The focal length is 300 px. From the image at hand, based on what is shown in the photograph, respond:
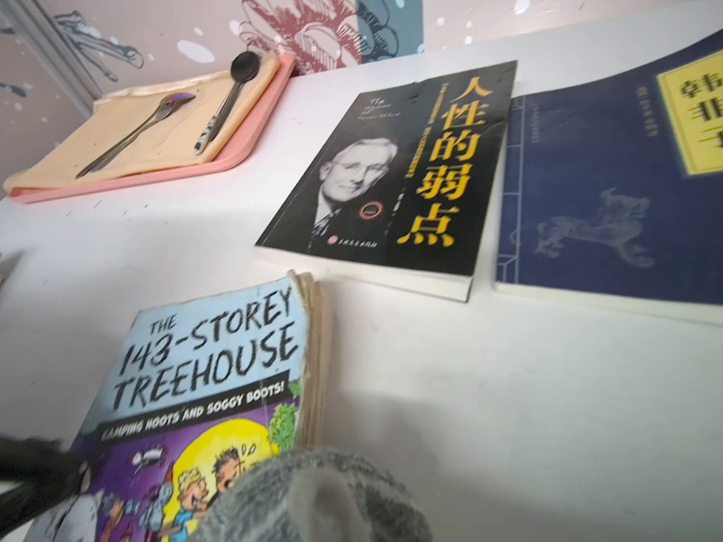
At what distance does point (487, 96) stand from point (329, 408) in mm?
258

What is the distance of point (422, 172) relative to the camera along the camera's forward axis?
225 millimetres

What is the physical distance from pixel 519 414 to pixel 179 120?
18.52 inches

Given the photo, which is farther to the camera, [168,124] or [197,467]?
[168,124]

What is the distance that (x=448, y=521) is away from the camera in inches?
4.75

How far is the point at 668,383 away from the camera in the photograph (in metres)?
0.133

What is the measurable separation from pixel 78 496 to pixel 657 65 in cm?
43.5

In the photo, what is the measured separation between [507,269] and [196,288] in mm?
205

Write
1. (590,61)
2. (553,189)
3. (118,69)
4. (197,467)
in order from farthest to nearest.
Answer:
(118,69) > (590,61) > (553,189) > (197,467)

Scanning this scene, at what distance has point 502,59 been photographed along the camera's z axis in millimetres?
330

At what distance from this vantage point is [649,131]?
0.677 ft

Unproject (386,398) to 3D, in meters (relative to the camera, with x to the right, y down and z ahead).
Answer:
(0.011, 0.057, 0.147)

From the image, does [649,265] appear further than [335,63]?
No

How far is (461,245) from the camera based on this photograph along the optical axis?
0.176 metres

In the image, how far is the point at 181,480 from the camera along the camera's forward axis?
0.404 ft

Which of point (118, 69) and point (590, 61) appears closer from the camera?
point (590, 61)

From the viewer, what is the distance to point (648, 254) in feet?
0.527

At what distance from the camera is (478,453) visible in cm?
13.1

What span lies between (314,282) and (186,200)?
204 millimetres

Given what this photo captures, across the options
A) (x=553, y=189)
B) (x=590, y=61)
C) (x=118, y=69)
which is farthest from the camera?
(x=118, y=69)

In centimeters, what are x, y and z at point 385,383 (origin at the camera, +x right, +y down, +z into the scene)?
(1.1, 5.2, 15.1)

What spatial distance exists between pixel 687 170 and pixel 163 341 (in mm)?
306

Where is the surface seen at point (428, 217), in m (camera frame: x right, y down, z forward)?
(0.041, -0.031, 0.196)
